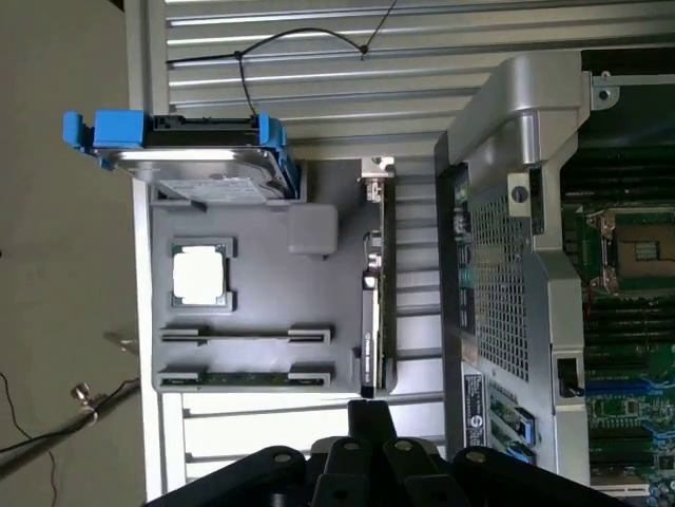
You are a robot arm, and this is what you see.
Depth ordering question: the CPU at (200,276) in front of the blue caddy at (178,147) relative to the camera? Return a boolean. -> false
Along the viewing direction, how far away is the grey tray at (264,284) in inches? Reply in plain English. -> Approximately 14.6 in.
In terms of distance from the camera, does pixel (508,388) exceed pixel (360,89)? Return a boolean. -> false
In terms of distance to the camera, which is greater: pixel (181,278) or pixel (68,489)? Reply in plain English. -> Farther: pixel (68,489)
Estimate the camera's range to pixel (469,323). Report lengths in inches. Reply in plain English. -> Looks like 13.2 in.
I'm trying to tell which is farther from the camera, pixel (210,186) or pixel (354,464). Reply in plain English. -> Looks like pixel (210,186).
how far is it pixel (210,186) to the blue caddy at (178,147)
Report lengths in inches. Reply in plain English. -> The distance is about 2.7 in.
